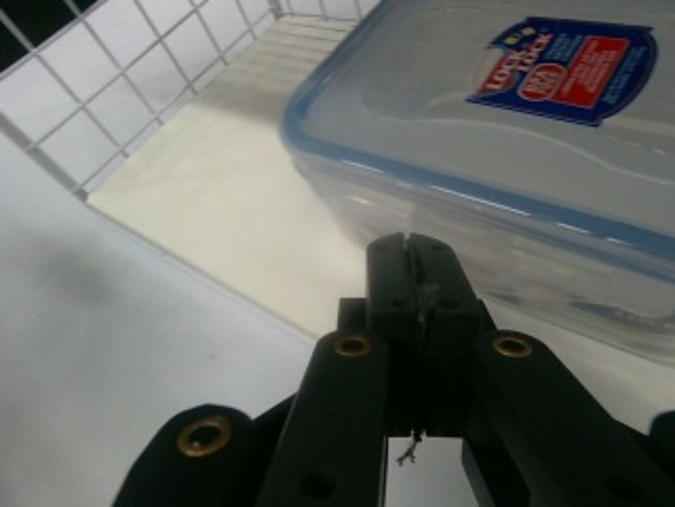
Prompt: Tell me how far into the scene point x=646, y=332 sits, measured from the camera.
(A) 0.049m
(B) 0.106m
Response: B

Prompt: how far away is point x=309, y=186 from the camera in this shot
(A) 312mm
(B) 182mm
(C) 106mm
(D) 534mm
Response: B

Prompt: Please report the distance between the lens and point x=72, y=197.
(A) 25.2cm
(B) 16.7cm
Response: A

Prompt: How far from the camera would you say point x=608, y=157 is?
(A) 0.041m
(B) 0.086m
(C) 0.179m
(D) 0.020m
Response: B

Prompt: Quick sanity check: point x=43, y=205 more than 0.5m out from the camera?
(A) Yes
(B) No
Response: B

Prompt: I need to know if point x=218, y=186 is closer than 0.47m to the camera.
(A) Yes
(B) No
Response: A

